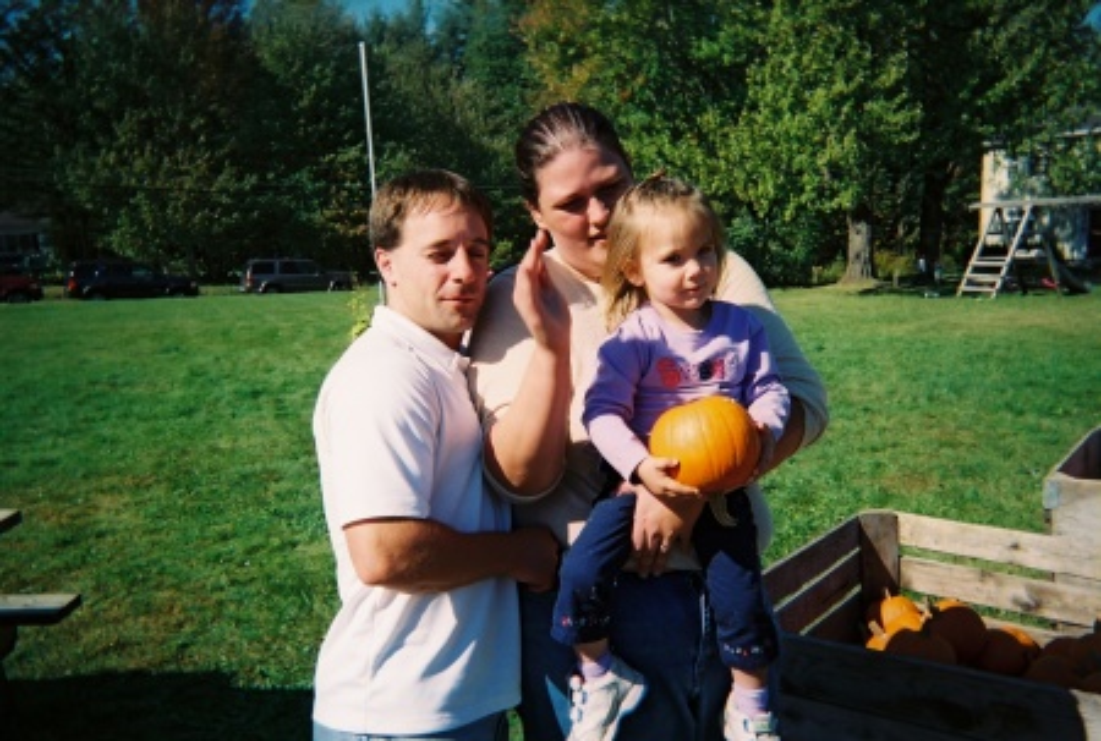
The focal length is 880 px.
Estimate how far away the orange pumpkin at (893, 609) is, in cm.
401.6
